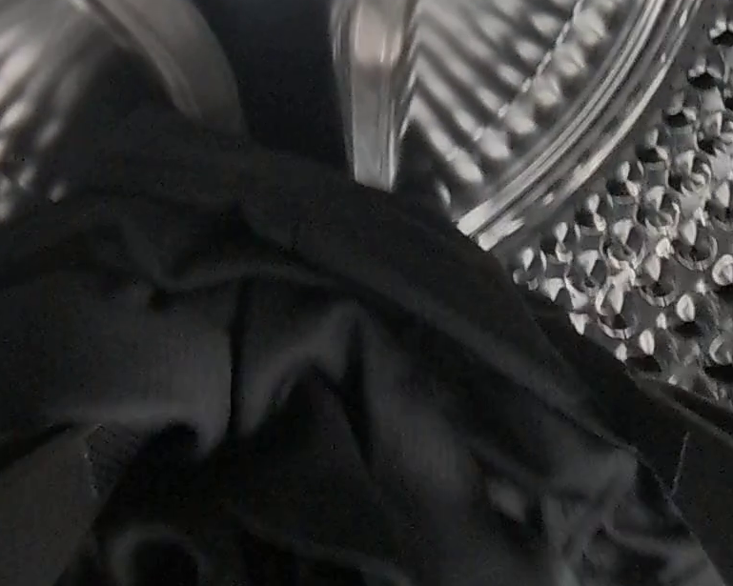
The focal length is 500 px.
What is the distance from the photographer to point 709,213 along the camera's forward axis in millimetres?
233

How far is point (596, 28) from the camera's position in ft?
0.82

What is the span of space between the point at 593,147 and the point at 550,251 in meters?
0.07

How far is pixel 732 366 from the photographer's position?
0.728 ft

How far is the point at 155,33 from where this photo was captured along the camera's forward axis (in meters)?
0.14

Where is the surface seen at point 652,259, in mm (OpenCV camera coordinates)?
(161, -11, 259)

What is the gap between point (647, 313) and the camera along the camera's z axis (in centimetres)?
26.1

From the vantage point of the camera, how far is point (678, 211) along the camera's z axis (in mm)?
248

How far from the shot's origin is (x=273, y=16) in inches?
5.76

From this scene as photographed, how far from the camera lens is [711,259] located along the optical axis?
0.23 metres

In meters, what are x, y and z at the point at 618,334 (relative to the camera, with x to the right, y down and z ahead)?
(0.144, 0.030, 0.275)

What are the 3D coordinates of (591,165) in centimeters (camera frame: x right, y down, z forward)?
(14.6, -7.6, 29.5)

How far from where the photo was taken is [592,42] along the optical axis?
25.4cm
